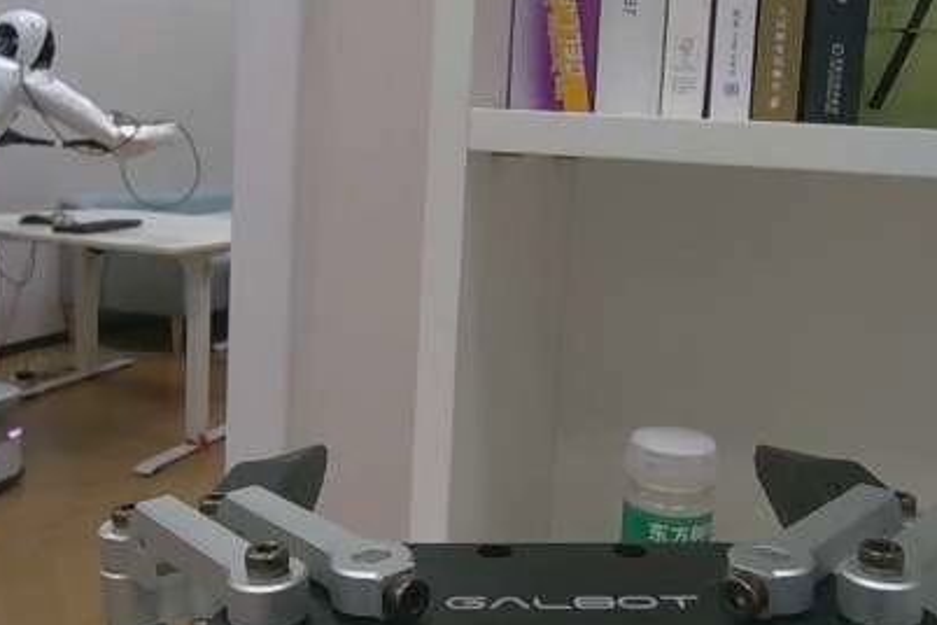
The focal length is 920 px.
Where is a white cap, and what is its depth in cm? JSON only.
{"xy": [674, 460], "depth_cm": 40.0}
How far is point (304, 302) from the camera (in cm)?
69.3
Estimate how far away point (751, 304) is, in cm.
59.4
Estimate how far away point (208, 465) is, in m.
2.897
